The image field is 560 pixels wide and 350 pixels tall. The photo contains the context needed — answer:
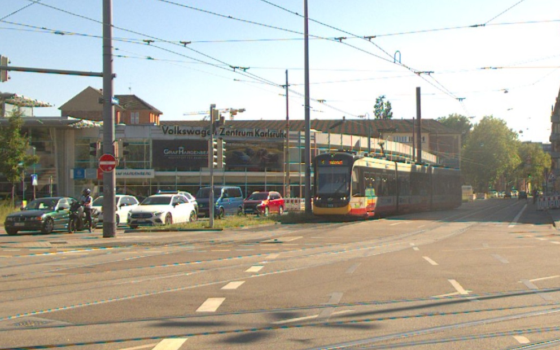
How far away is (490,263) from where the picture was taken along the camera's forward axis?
1752 centimetres

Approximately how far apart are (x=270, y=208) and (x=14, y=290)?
3538cm

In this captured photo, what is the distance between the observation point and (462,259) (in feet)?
59.7

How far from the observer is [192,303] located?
12321 mm

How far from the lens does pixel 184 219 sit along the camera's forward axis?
1506 inches

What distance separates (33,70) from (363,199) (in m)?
20.6

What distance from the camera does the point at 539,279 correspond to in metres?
14.8

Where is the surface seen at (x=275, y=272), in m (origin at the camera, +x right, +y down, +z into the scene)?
(-0.07, 1.72, 16.95)

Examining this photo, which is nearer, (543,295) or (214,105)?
(543,295)

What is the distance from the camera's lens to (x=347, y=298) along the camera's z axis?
1272 centimetres

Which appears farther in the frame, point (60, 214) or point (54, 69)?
point (60, 214)

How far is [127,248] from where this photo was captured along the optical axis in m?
24.8

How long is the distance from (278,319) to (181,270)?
7.31m

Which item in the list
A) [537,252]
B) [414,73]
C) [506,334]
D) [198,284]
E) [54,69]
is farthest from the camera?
[414,73]

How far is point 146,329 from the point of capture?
10.1 m

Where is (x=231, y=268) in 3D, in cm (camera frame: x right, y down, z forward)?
(-93, 174, 1776)

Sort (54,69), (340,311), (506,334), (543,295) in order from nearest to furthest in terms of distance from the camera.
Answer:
1. (506,334)
2. (340,311)
3. (543,295)
4. (54,69)

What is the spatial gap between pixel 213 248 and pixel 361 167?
78.0ft

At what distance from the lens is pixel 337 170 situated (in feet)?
154

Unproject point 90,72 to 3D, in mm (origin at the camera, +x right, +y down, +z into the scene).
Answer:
(-6469, -3351, 31842)

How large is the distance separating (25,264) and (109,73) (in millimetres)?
12788

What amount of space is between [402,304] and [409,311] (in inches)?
21.9

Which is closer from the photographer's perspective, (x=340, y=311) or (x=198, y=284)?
(x=340, y=311)
